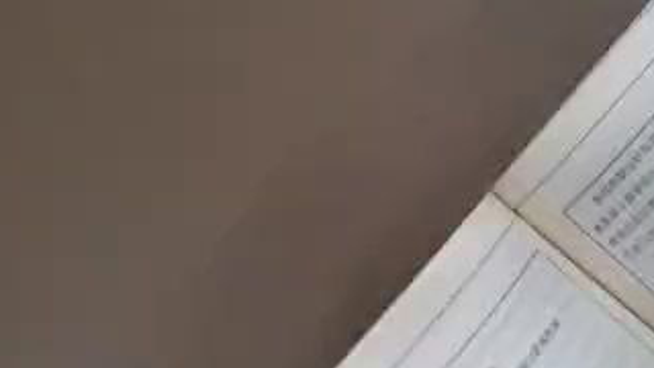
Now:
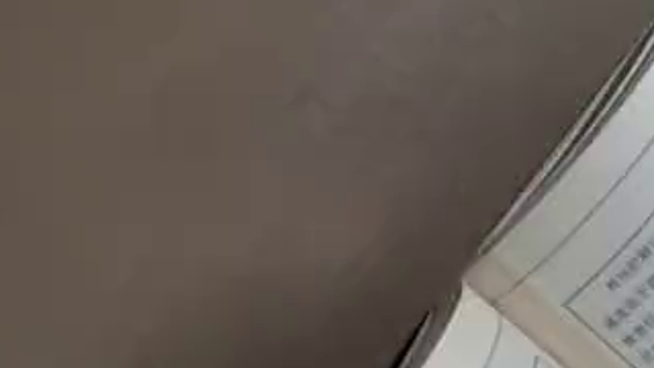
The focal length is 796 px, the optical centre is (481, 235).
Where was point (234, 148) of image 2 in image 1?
[327, 96]
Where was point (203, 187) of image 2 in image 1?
[306, 125]
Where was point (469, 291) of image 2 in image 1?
[492, 198]
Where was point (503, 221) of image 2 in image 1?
[526, 148]
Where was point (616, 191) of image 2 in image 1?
[598, 127]
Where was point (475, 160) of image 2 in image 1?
[508, 99]
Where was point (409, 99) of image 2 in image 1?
[457, 53]
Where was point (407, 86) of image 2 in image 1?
[456, 44]
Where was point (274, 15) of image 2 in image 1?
out of view
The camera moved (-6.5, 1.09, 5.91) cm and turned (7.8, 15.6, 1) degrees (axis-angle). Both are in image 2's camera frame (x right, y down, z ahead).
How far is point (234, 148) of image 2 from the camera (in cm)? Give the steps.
In image 1: (327, 96)
Lens distortion: small
Without the rotation = (327, 96) rotated by (-7.8, -15.6, -1) degrees = (86, 203)
Shift in x = 86 - 234 = -148 px
Pixels from centre = 86 - 481 = -395 px
Depth = (focal length × move right - pixels from centre × move ahead) / shift = (796 × (-6.5) - (-395) × 5.91) / (-148) = (-5174 - (-2334.45)) / (-148) = -2839.55 / (-148) = 19.2 cm
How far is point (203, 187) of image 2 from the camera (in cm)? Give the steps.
In image 1: (306, 125)
Lens distortion: small
Without the rotation = (306, 125) rotated by (-7.8, -15.6, -1) degrees = (59, 234)
Shift in x = 59 - 203 = -144 px
Pixels from centre = 59 - 481 = -422 px
Depth = (focal length × move right - pixels from centre × move ahead) / shift = (796 × (-6.5) - (-422) × 5.91) / (-144) = (-5174 - (-2494.02)) / (-144) = -2679.98 / (-144) = 18.6 cm
